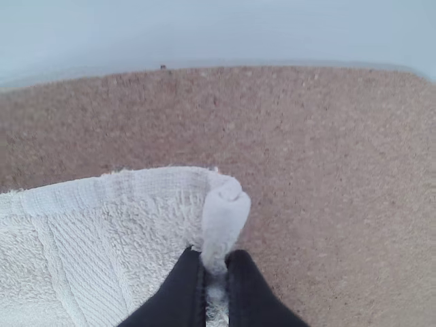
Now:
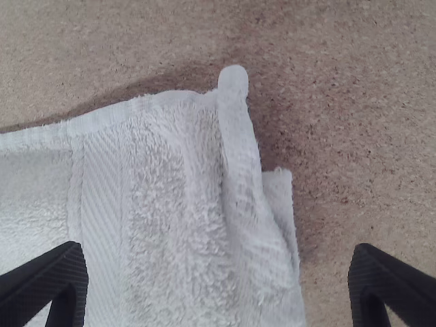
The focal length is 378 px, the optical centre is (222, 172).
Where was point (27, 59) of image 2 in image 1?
out of view
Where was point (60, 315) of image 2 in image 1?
on the gripper
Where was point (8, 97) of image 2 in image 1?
out of view
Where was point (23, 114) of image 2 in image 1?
out of view
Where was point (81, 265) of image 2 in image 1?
on the gripper
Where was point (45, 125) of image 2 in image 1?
out of view
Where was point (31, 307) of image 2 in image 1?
on the gripper
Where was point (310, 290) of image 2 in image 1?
out of view
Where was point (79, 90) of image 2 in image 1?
out of view
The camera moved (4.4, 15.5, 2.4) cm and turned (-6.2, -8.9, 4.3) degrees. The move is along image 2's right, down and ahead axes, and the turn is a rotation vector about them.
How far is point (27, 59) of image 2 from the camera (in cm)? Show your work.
Same point in image 1: out of view, so can't triangulate
Estimated depth ≈ 14.9 cm
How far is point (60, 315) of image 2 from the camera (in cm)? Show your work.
Same point in image 1: it moves with the camera, so can't triangulate
Estimated depth ≈ 8.4 cm
